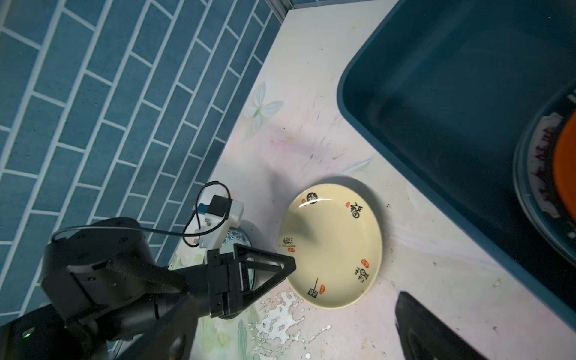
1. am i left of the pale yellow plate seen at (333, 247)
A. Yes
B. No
A. Yes
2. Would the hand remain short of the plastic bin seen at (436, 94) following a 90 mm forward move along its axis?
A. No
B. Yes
B. Yes
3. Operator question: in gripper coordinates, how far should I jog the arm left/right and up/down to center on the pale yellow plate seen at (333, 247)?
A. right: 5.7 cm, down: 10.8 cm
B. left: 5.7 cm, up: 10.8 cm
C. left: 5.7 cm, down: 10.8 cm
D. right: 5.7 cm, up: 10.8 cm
A. right: 5.7 cm, down: 10.8 cm
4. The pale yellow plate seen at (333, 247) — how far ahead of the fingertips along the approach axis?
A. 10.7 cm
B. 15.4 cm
B. 15.4 cm
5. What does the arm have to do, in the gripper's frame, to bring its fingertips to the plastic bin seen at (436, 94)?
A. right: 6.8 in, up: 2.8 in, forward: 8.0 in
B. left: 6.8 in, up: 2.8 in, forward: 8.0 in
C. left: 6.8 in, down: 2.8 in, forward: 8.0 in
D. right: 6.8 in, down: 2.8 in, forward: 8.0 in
A. right: 6.8 in, up: 2.8 in, forward: 8.0 in
